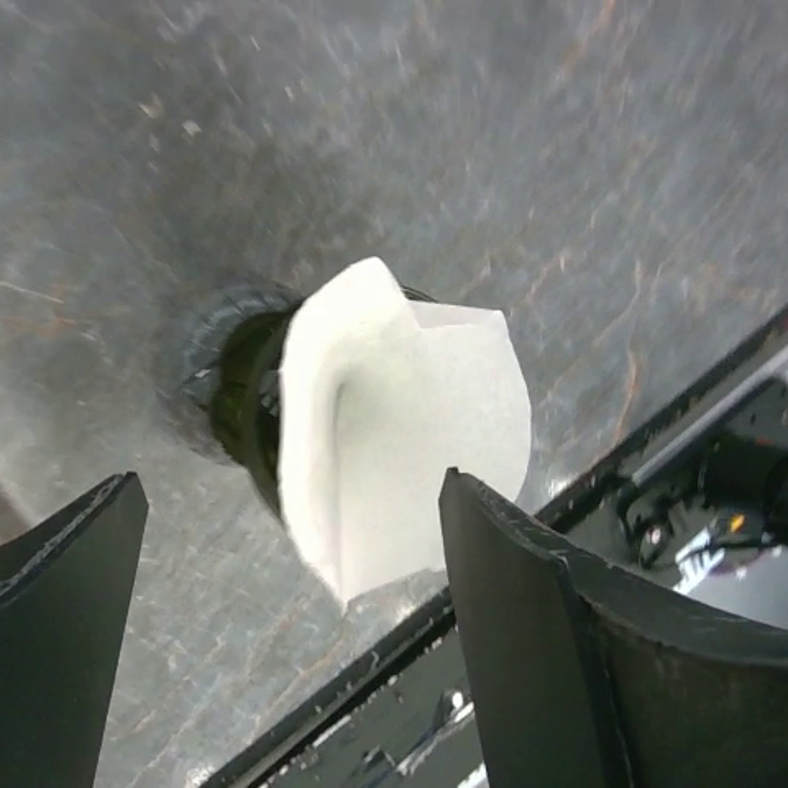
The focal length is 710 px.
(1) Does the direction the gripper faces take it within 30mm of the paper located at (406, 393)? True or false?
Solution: false
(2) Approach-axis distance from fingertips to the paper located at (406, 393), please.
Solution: approx. 78mm
